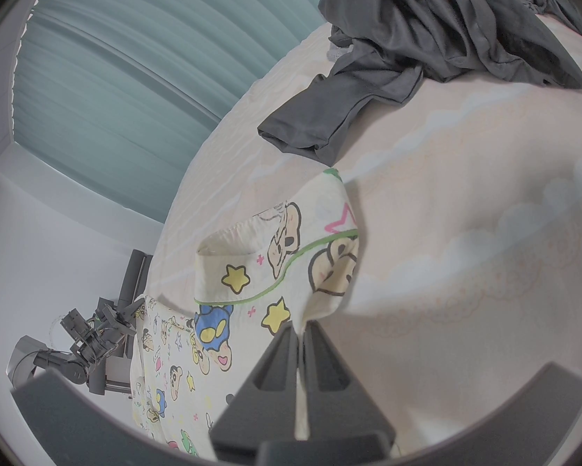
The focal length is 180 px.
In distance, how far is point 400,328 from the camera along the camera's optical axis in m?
0.065

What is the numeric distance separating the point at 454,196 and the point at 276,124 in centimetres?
18.4

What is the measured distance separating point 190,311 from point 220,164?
340 millimetres

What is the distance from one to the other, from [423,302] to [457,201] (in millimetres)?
50

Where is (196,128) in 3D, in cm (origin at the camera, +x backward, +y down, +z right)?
(-118.7, -80.8, -74.1)

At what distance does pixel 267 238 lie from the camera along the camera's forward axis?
135 mm

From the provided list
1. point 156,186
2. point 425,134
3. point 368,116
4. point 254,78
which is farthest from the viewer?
point 156,186

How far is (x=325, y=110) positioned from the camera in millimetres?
133

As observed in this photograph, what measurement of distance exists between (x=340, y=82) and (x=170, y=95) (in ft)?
4.800

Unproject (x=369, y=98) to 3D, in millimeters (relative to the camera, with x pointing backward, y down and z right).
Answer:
(-104, -97, 57)

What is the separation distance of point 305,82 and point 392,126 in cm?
21.6

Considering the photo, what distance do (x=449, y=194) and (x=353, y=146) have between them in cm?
7.8

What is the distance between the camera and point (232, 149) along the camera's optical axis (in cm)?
38.9

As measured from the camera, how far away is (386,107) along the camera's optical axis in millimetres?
114

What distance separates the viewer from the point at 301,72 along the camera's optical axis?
0.949ft

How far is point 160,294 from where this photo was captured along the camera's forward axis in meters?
0.390

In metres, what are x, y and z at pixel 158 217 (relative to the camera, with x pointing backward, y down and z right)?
(-2.093, -0.199, -1.785)

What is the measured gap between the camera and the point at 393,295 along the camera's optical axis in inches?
2.88

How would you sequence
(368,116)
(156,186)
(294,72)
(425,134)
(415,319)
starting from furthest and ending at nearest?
(156,186) → (294,72) → (368,116) → (425,134) → (415,319)

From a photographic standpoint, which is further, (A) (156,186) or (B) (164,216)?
(B) (164,216)

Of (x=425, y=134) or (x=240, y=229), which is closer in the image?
(x=425, y=134)

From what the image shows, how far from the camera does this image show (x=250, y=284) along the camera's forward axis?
129mm

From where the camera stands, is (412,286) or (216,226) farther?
(216,226)
